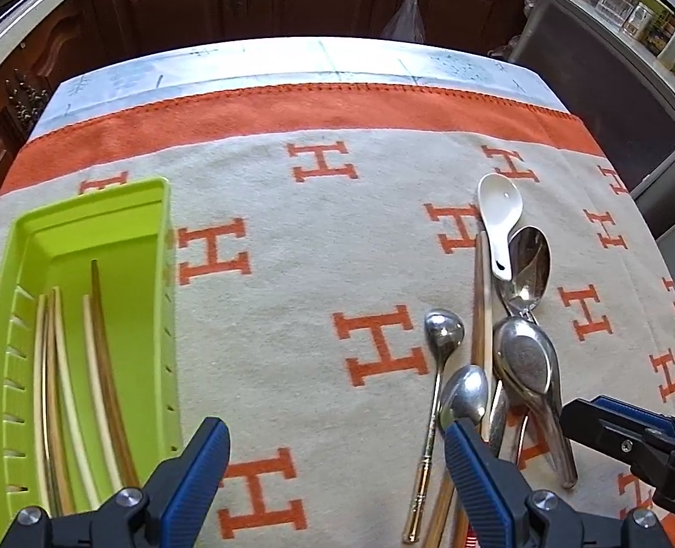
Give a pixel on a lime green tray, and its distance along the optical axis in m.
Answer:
[32,234], 0.192 m

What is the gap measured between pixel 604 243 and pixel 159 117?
0.427 metres

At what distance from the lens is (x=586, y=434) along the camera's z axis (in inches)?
5.02

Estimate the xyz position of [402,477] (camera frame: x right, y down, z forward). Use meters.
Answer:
(0.036, 0.109, 0.178)

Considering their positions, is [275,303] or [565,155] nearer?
[275,303]

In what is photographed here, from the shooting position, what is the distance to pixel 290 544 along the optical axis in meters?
0.153

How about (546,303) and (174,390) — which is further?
(546,303)

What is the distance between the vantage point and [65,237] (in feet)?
0.676

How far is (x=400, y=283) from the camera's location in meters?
0.236

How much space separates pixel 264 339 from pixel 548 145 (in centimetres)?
35.8

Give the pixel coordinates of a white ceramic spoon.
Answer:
(498,215)

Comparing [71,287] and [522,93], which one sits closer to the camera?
[71,287]

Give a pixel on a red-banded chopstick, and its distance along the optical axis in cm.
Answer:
(481, 312), 22.9 cm

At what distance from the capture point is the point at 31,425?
15.6cm

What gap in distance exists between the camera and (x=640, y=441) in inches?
3.95

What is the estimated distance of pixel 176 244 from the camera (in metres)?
0.232

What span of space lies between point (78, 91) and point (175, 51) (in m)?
0.126

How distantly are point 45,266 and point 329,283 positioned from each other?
205 mm

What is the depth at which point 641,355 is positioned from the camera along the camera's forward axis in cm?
23.6

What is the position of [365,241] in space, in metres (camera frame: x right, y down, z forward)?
(0.018, -0.022, 0.249)
